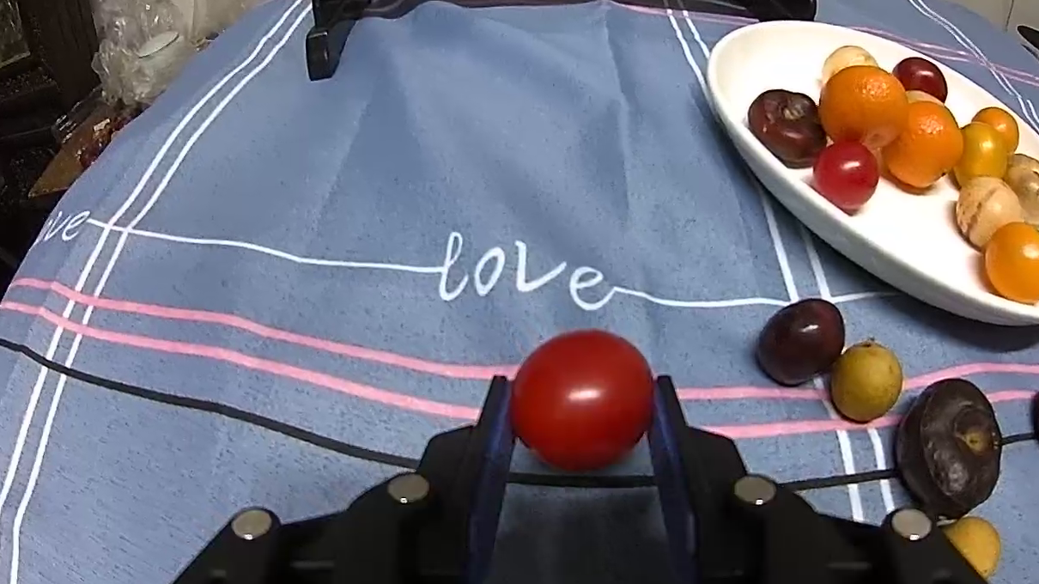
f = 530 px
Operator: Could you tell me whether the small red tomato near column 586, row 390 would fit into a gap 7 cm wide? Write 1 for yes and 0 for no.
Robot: 1
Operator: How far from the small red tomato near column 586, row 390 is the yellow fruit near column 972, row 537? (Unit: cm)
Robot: 12.9 cm
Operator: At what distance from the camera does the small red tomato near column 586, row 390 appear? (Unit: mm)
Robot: 102 mm
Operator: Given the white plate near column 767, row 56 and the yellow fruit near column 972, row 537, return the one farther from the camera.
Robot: the white plate
